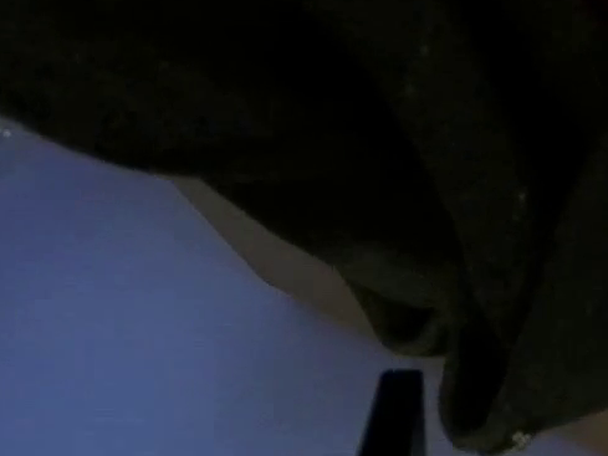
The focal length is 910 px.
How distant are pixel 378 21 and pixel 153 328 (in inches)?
19.05

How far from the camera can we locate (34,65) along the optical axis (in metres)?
0.151

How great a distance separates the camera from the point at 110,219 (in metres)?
0.681

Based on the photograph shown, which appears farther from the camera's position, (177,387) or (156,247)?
(156,247)

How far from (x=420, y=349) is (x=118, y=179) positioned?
1.590 feet

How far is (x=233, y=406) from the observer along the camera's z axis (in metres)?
0.554

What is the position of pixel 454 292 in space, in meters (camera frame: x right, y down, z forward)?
(0.036, 0.016, 0.219)

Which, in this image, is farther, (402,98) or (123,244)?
(123,244)

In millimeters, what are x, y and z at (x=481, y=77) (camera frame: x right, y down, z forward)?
(31, -27, 161)

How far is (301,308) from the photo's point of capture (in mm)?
572

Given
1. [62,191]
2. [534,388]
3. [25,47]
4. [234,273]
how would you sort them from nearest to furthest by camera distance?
1. [25,47]
2. [534,388]
3. [234,273]
4. [62,191]

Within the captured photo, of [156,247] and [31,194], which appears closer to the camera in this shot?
[156,247]

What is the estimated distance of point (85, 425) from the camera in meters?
0.592

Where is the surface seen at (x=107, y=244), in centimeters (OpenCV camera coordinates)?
(-13.0, 1.2, 66.9)

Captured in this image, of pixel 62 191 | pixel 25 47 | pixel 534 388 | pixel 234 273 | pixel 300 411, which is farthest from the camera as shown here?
pixel 62 191

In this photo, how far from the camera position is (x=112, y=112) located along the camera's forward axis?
15.7 cm

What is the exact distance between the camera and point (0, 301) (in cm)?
68.1

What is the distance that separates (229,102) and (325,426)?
384mm

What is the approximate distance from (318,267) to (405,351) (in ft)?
0.723

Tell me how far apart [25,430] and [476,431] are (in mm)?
452

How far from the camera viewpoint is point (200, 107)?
0.161m

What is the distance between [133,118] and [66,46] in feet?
0.048

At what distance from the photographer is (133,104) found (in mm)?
158
